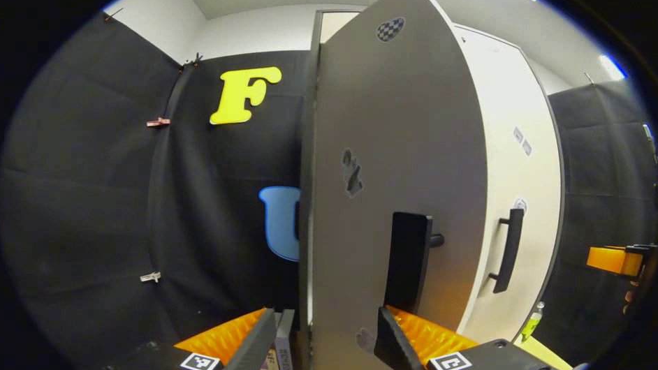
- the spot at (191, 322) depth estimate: 0.67 m
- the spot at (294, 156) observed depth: 0.85 m
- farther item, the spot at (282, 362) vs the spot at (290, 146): The spot at (290, 146)
